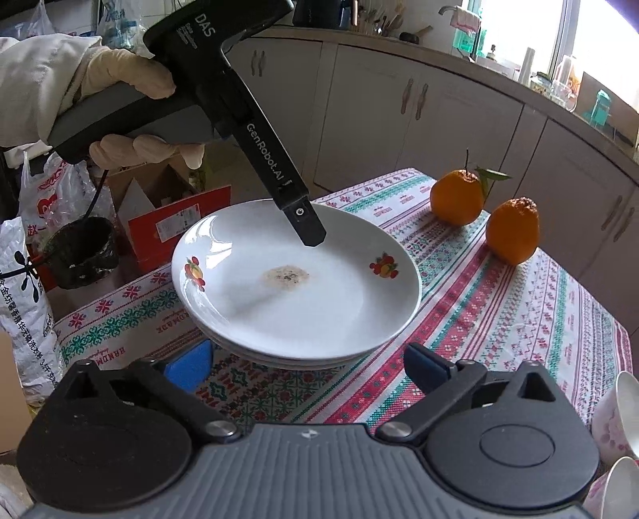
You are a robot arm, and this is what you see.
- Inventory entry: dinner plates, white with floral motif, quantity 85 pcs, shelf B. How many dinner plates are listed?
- 85 pcs
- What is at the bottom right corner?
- Two white cups with a pinkish pattern are lying there.
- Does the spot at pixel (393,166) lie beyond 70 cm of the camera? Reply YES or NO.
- YES
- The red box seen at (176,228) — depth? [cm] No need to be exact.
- 73 cm
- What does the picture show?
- A robot gripper faces a kitchen table with stacked white plates, two orange fruits and a patterned cloth, while a gloved hand holds another black device over the plates.
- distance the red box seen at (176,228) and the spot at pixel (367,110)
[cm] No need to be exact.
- 82 cm
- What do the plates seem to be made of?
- They look like glazed ceramic or porcelain.
